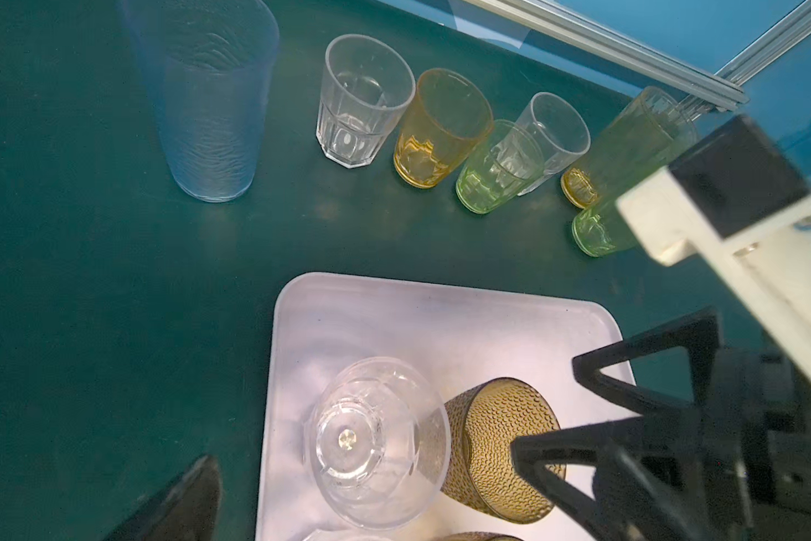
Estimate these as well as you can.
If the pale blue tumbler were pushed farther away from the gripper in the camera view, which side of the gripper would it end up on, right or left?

left

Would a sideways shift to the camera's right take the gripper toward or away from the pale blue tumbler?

away from

